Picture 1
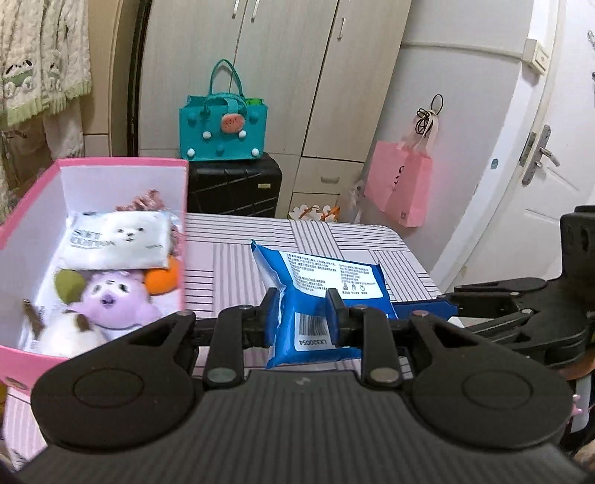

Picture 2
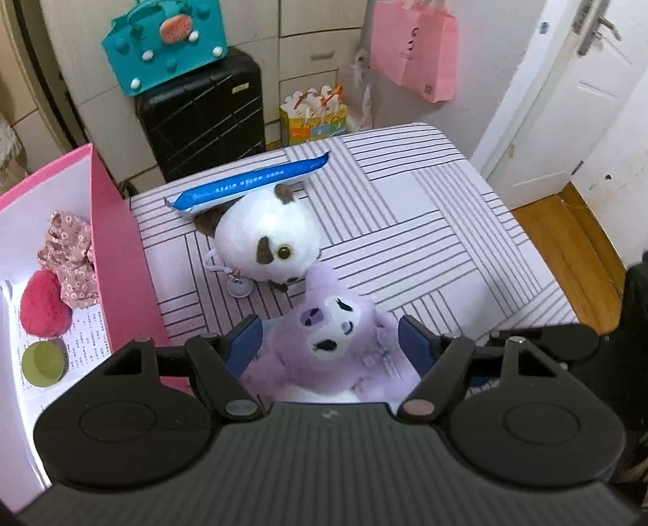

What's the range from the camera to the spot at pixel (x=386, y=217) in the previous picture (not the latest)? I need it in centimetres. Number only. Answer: 118.0
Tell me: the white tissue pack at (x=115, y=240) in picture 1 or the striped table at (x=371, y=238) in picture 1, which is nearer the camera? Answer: white tissue pack
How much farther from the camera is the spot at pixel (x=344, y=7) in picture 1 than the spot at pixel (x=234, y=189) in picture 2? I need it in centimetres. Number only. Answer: 65.2
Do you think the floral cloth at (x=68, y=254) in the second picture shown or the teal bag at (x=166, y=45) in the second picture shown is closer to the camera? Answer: floral cloth
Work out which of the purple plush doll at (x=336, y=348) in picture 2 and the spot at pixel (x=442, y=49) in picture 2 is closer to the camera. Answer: purple plush doll at (x=336, y=348) in picture 2
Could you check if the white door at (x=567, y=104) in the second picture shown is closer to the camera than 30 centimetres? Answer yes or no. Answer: No.
